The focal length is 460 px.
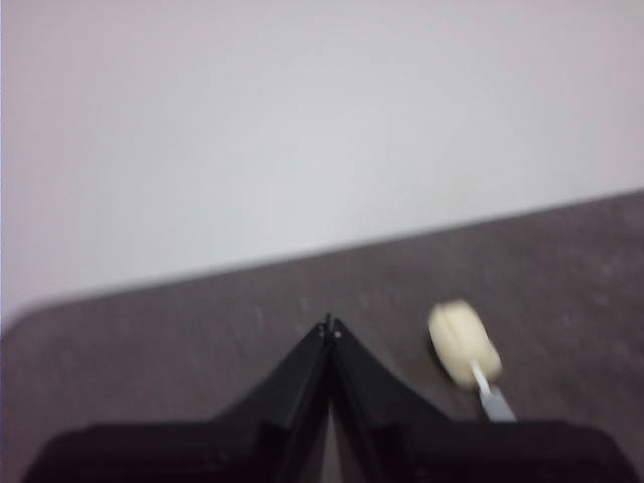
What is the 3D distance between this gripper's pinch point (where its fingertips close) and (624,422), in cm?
37.0

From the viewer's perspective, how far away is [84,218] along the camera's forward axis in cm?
72.5

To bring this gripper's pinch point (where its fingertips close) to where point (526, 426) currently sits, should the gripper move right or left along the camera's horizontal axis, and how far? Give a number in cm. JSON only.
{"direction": "right", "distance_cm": 2.5}

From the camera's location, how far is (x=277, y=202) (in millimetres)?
781

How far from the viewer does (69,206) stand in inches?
28.14

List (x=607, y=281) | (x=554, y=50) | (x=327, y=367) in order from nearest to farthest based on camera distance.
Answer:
(x=327, y=367), (x=607, y=281), (x=554, y=50)

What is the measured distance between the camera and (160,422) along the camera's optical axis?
450 millimetres

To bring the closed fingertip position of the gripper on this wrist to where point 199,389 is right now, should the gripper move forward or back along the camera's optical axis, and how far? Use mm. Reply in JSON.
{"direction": "forward", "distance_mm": 359}

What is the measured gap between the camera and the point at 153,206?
740mm

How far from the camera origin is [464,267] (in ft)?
2.292

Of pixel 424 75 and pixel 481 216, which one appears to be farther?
pixel 481 216

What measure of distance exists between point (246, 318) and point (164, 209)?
25.0cm

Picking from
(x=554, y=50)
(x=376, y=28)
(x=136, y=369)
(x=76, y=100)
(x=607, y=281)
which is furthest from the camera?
(x=554, y=50)

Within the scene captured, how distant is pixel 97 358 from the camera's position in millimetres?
575

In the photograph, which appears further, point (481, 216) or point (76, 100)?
point (481, 216)

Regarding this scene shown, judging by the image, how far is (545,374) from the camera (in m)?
0.451

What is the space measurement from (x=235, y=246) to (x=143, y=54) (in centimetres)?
32.4

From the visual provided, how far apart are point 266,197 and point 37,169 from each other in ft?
1.126

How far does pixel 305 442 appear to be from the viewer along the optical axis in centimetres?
8.9

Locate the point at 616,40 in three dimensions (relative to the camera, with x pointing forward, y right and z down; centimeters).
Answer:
(82.0, 51.4, -36.2)

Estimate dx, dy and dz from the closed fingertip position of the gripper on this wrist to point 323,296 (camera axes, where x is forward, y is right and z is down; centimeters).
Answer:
(53.0, -0.9, 5.2)

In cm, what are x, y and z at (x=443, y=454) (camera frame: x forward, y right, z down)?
(5.3, 1.3, 2.4)

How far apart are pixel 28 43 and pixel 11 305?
40.4cm

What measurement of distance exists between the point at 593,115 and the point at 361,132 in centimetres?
44.7

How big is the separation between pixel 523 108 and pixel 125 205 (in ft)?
2.307

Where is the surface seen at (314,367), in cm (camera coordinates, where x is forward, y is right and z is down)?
(10.0, -0.3, 2.7)

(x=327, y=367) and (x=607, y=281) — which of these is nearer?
(x=327, y=367)
